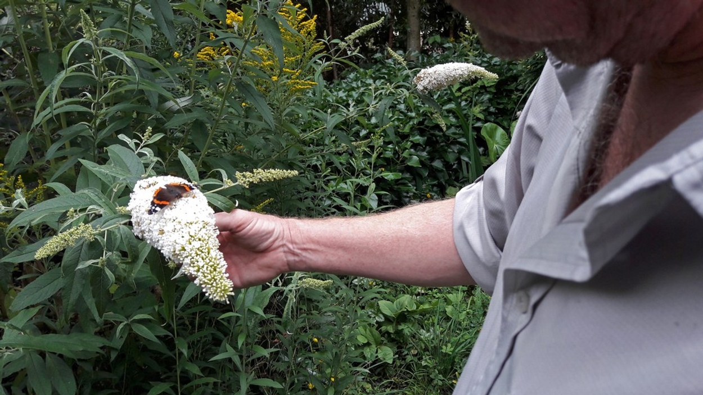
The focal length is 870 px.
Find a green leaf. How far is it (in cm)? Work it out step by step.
Pixel: (59, 111)
Edge pixels: (34, 119), (89, 108)
Size in pixels = √((89 - 34)² + (119 - 108)²) = 56 px
Actual size ≈ 8.3 cm
Depth = focal length × actual size / size in pixels = 870 × 8.3 / 56 = 128.9 cm
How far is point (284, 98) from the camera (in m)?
1.71
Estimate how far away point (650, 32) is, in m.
0.88
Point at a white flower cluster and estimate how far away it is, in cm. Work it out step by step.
Pixel: (182, 235)
Edge pixels: (140, 180), (231, 294)
Size in pixels = √((231 - 140)² + (294 - 180)²) = 146 px
Actual size ≈ 18.5 cm
Depth = focal length × actual size / size in pixels = 870 × 18.5 / 146 = 110.2 cm
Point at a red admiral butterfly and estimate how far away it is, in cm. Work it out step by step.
Pixel: (169, 195)
Edge pixels: (149, 208), (191, 184)
Size in pixels = √((191 - 149)² + (208 - 184)²) = 48 px
Actual size ≈ 6.3 cm
Depth = focal length × actual size / size in pixels = 870 × 6.3 / 48 = 114.2 cm
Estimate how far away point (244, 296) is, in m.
1.38
